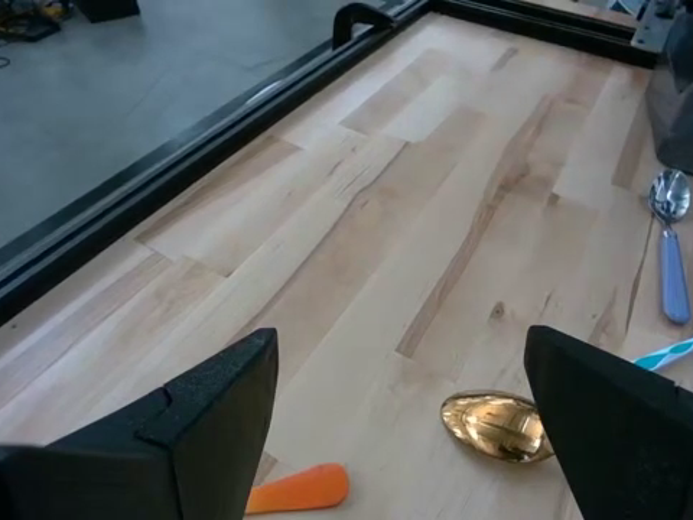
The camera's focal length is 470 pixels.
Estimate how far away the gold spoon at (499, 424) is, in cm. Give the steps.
Physical size ~ 3.8 cm
Opposite edges: (489, 454), (509, 395)
Size in pixels = sqrt((509 - 489)**2 + (454 - 395)**2) = 62 px
Distance = focal length * physical size / size in pixels = 470 * 3.8 / 62 = 28.8 cm
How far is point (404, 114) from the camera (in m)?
0.501
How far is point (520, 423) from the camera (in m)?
0.268
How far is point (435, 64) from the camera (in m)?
0.583
